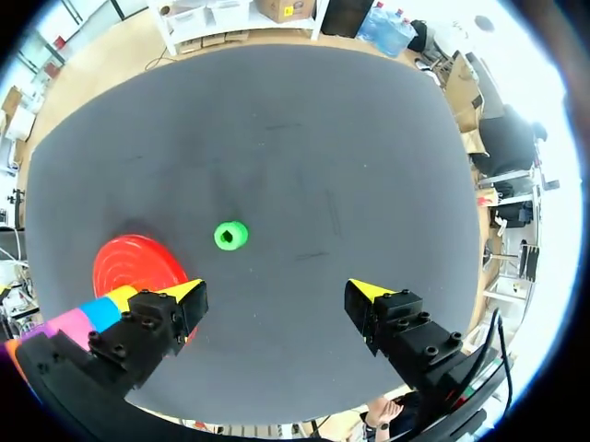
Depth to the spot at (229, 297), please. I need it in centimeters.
about 20.7 centimeters
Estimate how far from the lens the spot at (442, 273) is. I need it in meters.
about 0.238 meters
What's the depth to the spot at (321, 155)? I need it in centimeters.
about 22.8 centimeters
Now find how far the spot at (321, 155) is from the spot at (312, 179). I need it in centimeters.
about 3.4 centimeters
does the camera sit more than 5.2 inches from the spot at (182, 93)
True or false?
true
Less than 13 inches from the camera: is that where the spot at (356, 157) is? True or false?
true
